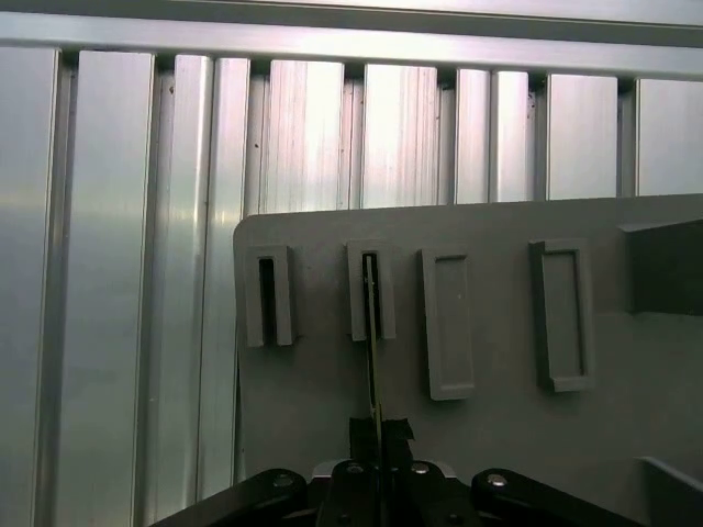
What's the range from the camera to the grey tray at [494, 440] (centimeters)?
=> 17.5 cm
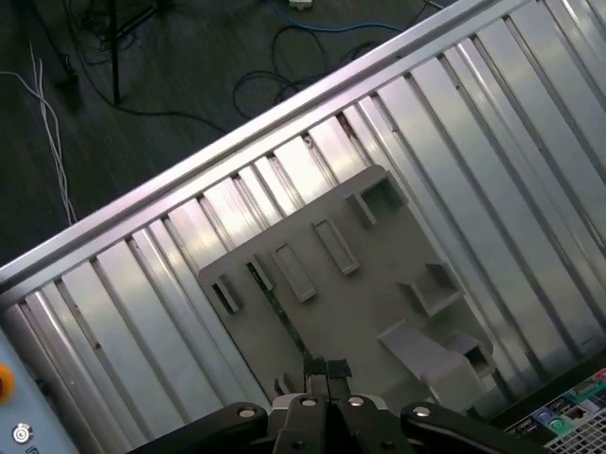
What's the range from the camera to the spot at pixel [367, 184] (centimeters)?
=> 32.2 cm
